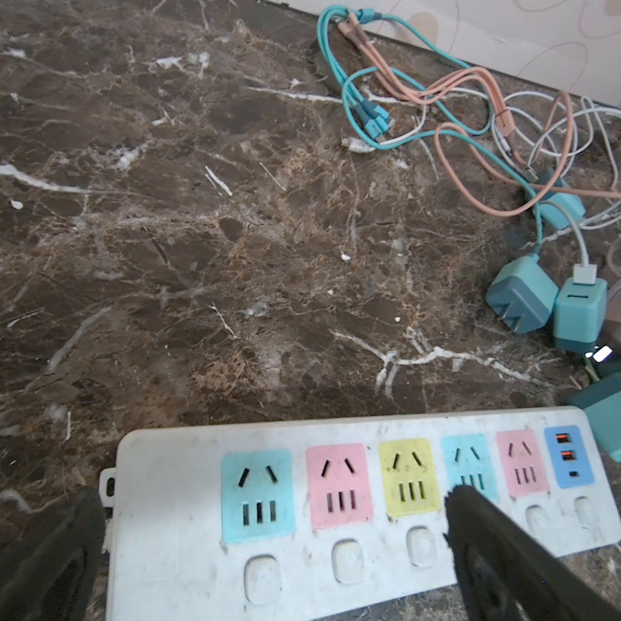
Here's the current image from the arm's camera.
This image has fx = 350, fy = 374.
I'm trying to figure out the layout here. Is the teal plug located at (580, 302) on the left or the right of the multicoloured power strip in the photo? Right
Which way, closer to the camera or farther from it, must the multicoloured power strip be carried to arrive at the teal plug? Farther
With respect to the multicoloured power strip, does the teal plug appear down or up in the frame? Up
